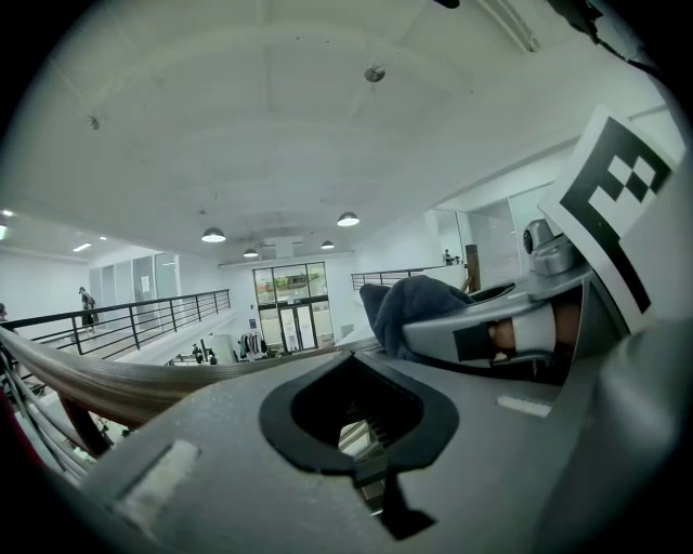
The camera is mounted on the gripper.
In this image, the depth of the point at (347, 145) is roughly 277 cm.
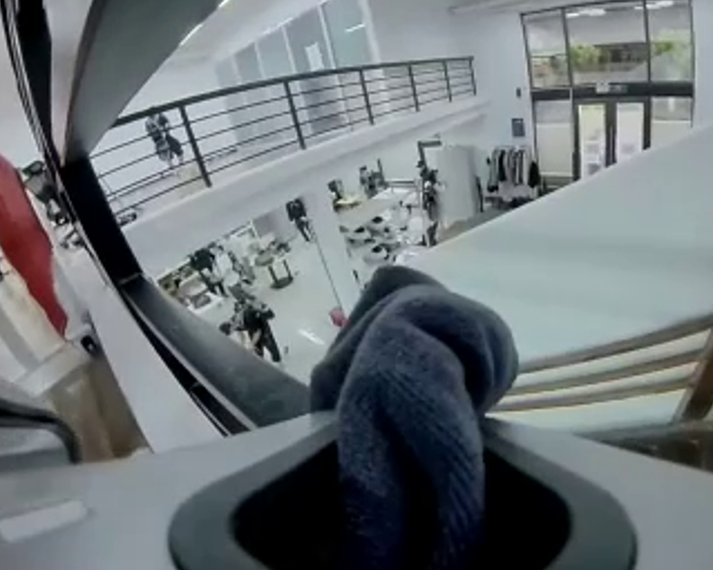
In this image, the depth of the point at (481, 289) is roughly 194 cm.
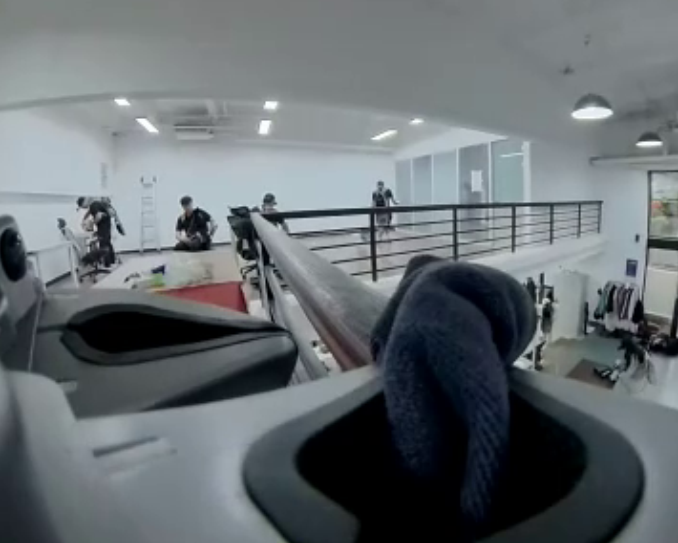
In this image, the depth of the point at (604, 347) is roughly 507 cm.
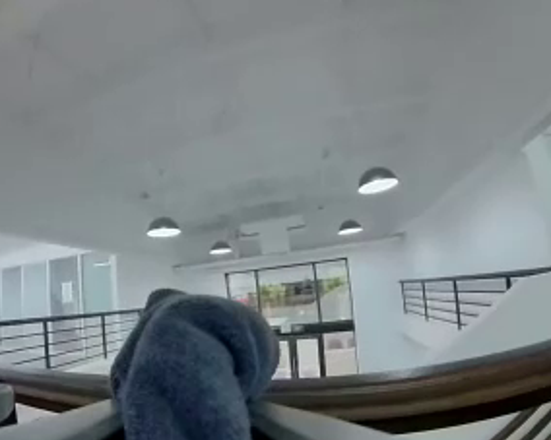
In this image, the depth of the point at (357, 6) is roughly 271 cm.
